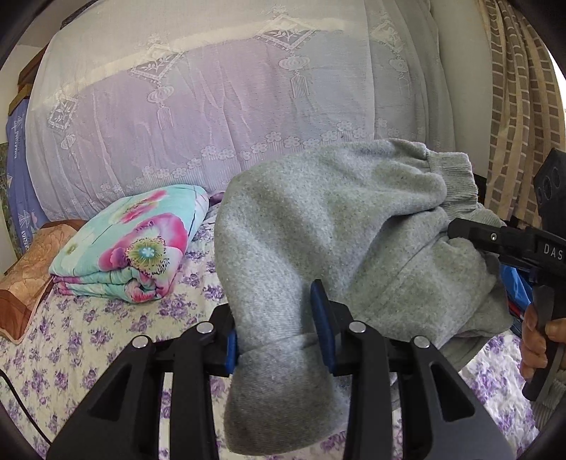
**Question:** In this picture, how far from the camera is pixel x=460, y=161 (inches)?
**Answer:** Approximately 5.5 inches.

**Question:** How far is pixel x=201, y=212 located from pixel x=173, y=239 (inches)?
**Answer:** Approximately 7.9 inches.

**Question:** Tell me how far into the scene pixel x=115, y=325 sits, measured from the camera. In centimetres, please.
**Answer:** Approximately 30.2 centimetres.

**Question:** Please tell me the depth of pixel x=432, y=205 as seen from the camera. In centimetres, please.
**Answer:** Approximately 13.2 centimetres.

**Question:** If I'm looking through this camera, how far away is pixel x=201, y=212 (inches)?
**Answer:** Approximately 24.9 inches.

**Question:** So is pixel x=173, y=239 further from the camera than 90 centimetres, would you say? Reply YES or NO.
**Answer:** NO.

